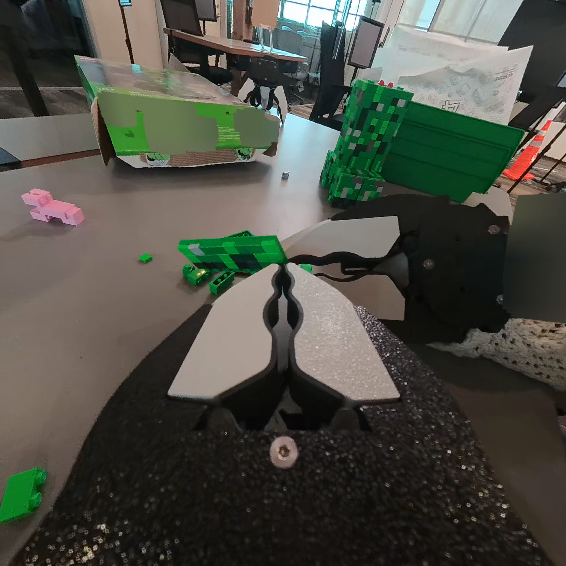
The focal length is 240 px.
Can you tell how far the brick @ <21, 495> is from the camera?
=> Maybe 105 millimeters.
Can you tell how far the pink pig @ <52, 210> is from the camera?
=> Maybe 226 millimeters.
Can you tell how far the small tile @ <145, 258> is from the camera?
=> Maybe 222 millimeters.
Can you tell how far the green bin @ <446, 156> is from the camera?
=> Maybe 429 millimeters.
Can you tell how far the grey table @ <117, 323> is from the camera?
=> Maybe 177 millimeters.
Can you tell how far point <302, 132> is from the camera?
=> Maybe 637 millimeters.
